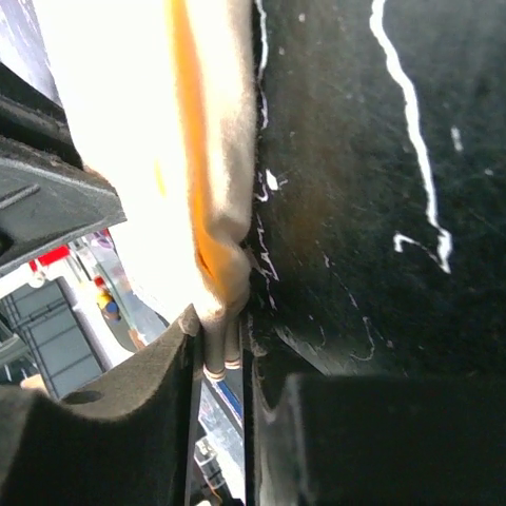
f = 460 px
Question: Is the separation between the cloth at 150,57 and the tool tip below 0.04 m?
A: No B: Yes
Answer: A: No

